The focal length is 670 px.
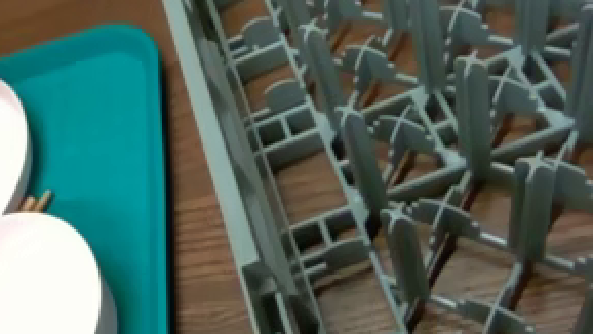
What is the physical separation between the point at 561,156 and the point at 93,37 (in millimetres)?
311

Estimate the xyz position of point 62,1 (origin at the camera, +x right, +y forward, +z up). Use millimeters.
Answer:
(-188, 520, 134)

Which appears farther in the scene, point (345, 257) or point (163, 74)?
point (163, 74)

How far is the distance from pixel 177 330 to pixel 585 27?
23.9 cm

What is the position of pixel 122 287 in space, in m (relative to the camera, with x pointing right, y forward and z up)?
(-0.100, 0.371, -0.069)

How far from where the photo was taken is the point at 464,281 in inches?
12.89

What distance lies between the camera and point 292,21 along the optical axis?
38.3 cm

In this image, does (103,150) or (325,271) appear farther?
(103,150)

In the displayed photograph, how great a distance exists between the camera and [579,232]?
1.088 feet

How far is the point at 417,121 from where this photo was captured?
0.368 meters

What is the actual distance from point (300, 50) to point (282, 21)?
38mm

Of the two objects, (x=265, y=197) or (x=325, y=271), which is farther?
(x=325, y=271)

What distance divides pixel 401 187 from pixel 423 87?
0.060 m

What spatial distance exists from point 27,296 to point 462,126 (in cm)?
24.9

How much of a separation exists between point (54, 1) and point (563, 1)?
1.204 feet

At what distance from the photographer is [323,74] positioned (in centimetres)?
33.4

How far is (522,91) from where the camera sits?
1.158 ft

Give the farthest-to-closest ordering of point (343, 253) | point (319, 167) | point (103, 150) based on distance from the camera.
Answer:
point (103, 150)
point (319, 167)
point (343, 253)

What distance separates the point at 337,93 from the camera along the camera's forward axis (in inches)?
13.71

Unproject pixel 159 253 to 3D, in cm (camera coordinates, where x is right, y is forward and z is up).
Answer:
(-7.7, 36.5, -4.8)

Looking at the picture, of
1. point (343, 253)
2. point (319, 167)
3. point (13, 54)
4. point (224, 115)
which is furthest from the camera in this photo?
point (13, 54)

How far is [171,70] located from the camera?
0.449 metres

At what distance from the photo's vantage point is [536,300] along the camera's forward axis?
318 mm
